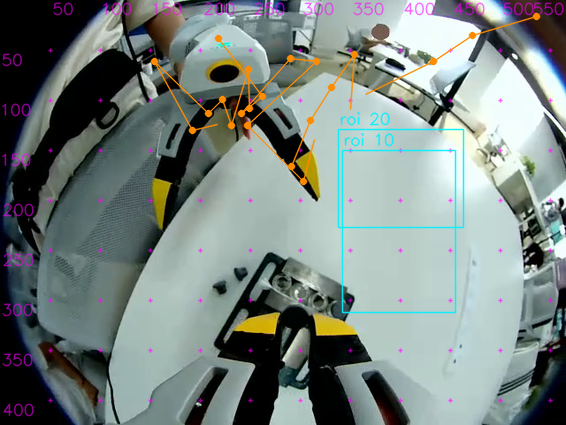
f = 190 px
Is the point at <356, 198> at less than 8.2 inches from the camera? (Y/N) N
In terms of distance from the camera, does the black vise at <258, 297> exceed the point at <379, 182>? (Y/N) N
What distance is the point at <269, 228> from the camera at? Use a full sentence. The point at <269, 228> has a depth from the camera of 10.7 inches.
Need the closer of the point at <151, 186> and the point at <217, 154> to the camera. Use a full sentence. Between the point at <151, 186> and the point at <217, 154>, the one closer to the camera is the point at <151, 186>.
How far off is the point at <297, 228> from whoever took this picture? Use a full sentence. Seen from the camera, the point at <297, 228> lies at a depth of 10.9 inches.
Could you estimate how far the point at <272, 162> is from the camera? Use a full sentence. The range from the camera to the point at <272, 162> is 12.5 inches.
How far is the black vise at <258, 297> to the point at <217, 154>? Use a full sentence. Taking depth into account, the black vise at <258, 297> and the point at <217, 154> are 10.3 inches apart.
